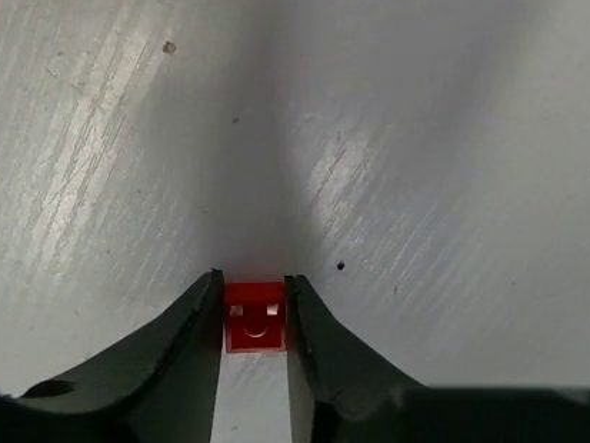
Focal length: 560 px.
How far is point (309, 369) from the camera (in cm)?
8.6
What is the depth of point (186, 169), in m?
0.14
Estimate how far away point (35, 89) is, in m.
0.13
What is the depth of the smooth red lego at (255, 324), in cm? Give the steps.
True size ≈ 1.9 cm
Edges: (255, 283), (255, 350)
Size in pixels = 350 − 283 = 67 px
Distance from the camera = focal length × true size ÷ size in pixels = 560 × 1.9 ÷ 67 = 15.9 cm
